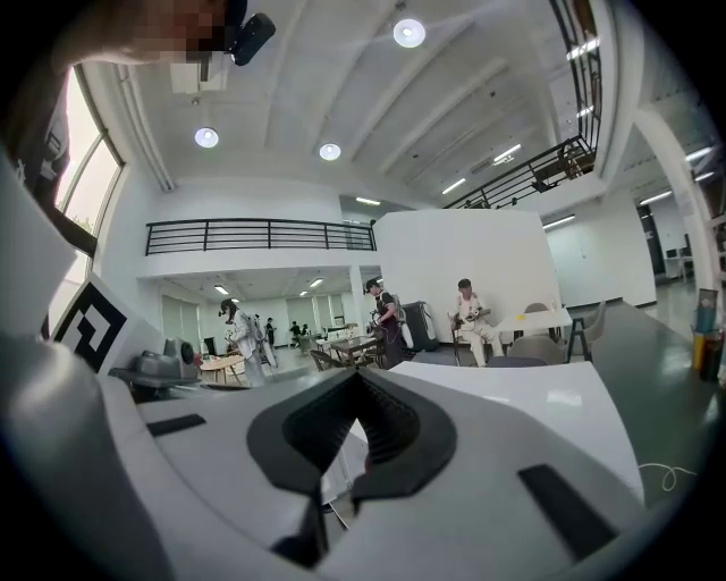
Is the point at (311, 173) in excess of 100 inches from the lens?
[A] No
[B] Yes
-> [B] Yes
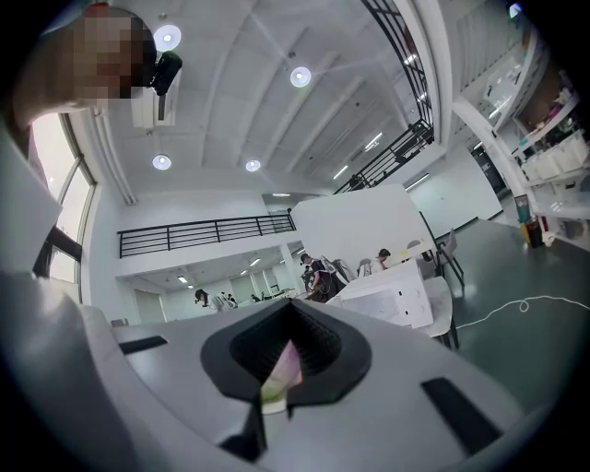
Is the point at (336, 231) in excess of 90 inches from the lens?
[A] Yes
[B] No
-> [A] Yes
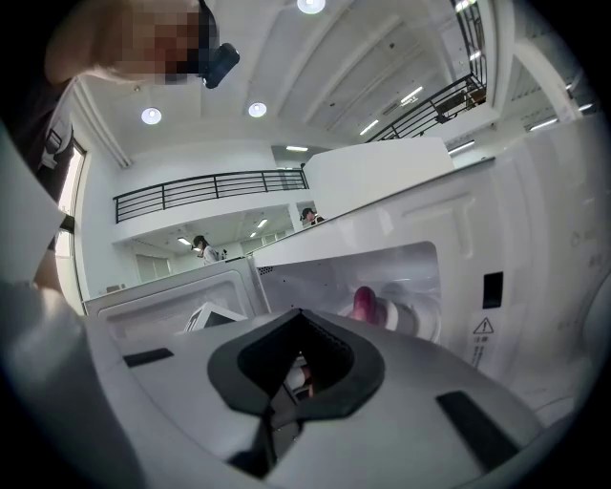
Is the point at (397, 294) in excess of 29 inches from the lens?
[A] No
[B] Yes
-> [A] No
